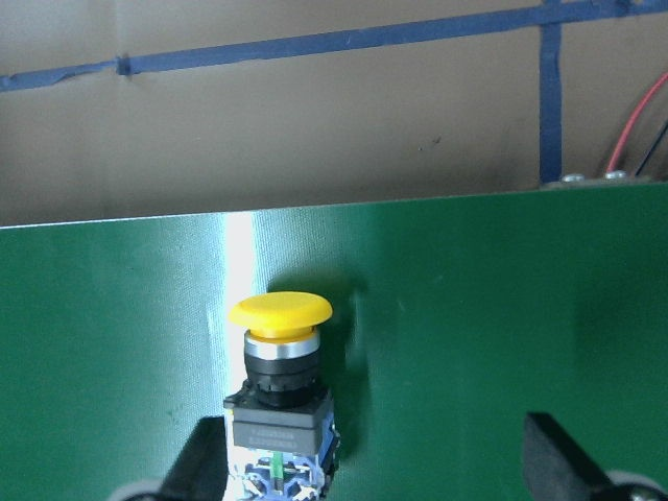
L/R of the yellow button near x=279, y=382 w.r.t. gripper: left
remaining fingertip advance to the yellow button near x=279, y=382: 0.8 inches
